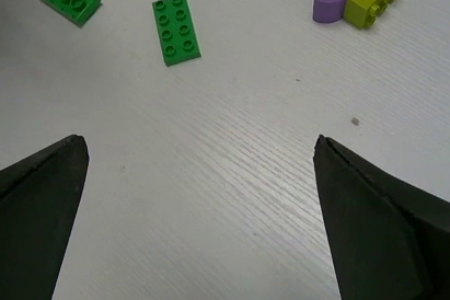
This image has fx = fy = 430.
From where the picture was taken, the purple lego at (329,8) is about 0.342 m away.
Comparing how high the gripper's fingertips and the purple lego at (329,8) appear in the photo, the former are lower.
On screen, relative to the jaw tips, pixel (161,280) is lower.
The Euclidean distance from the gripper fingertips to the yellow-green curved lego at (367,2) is 0.235 m.
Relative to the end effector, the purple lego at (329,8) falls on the right.
